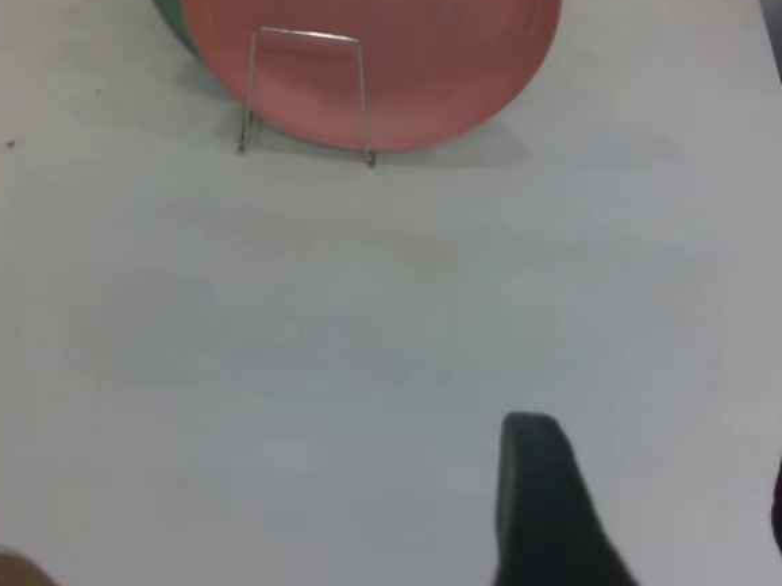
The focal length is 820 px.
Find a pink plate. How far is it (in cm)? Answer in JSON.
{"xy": [389, 19], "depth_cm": 51.2}
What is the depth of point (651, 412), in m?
0.457
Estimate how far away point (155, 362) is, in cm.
45.9
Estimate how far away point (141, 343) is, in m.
0.464
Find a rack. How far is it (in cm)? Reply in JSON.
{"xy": [309, 34], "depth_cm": 51.5}
